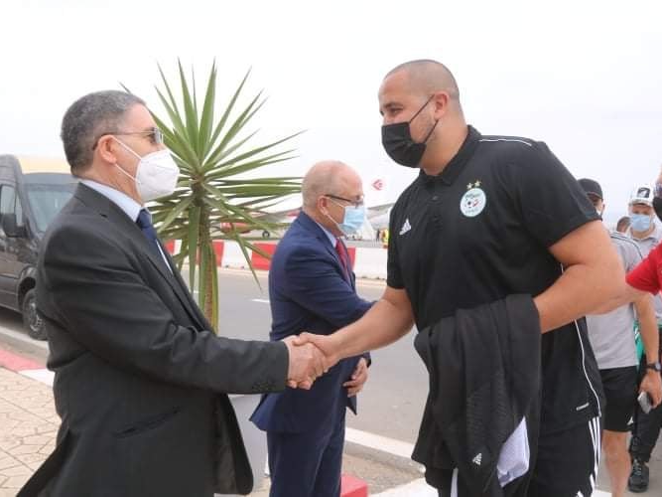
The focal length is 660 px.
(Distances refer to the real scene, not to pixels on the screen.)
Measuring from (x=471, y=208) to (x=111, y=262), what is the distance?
1078 mm

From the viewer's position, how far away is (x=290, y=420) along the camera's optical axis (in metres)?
2.94

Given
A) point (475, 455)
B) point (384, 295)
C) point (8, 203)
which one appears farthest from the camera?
point (8, 203)

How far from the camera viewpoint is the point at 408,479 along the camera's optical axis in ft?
14.1

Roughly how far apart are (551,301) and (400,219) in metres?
0.62

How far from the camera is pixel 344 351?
8.61ft

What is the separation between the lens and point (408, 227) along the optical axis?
2.20 meters

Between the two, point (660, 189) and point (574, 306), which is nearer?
point (574, 306)

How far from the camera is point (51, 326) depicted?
2.03 metres

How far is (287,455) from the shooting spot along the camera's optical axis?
298 cm

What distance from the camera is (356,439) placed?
5.03 meters

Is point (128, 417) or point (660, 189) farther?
point (660, 189)

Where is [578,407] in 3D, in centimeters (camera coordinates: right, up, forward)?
(77, -49, 204)

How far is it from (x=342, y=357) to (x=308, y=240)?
73 cm

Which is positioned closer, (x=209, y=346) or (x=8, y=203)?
(x=209, y=346)

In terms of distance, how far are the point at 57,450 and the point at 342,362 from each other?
1.43 m

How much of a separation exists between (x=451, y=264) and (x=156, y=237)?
102cm

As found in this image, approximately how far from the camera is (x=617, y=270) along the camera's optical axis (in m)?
1.89

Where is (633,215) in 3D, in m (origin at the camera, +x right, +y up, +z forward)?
(2.42, 0.27, 5.22)

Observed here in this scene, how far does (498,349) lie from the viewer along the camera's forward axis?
1836 mm

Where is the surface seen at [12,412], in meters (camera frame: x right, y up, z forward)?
(-2.45, -1.26, 5.09)

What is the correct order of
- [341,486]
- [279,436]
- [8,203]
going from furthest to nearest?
[8,203]
[341,486]
[279,436]

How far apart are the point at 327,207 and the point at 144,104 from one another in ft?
4.12
